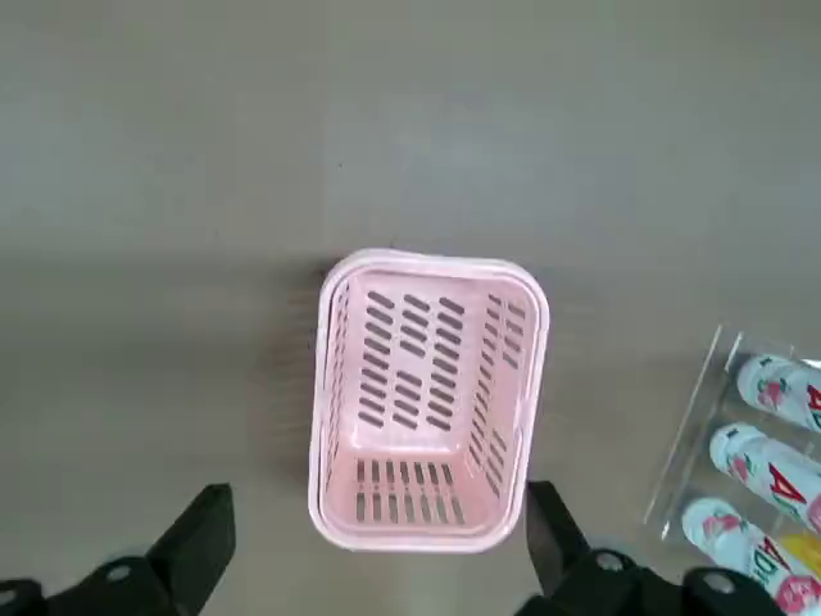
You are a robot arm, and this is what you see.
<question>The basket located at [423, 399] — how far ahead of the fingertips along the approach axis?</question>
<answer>43.3 centimeters</answer>
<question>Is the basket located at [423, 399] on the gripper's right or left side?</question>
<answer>Right</answer>
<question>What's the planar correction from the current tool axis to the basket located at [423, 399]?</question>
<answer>2.1 centimeters right, 10.4 centimeters down</answer>
